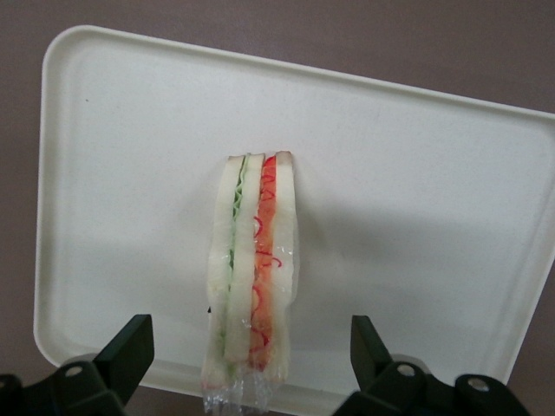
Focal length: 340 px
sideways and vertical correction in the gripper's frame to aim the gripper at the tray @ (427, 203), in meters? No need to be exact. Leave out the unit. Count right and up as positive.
(0.12, 0.04)
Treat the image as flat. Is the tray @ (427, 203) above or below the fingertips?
above
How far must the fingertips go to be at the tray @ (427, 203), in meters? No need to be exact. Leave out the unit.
0.16
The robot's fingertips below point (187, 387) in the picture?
no
